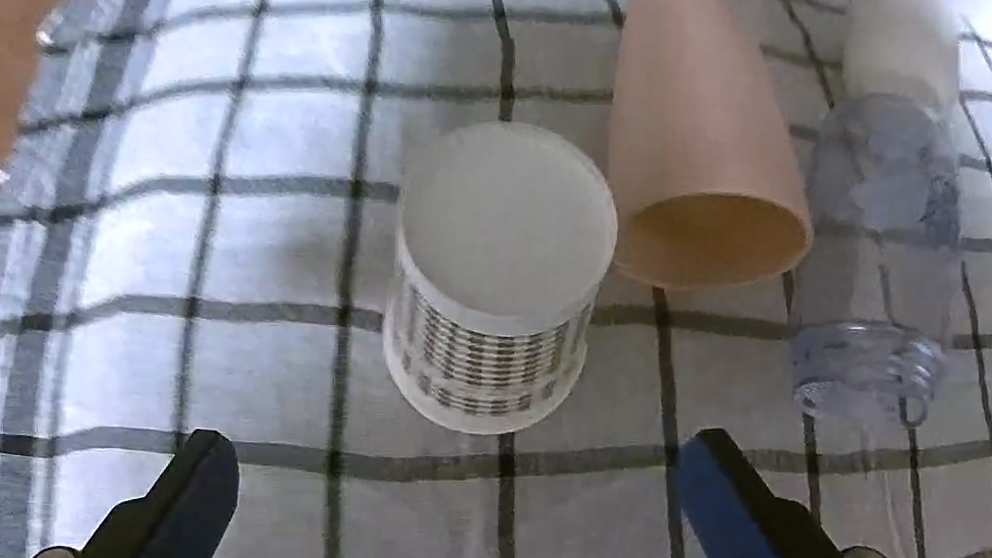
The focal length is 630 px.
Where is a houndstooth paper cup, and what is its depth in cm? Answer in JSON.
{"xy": [507, 222], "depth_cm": 14.3}
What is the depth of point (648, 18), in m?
0.227
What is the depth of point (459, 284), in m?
0.137
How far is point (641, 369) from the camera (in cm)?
22.4
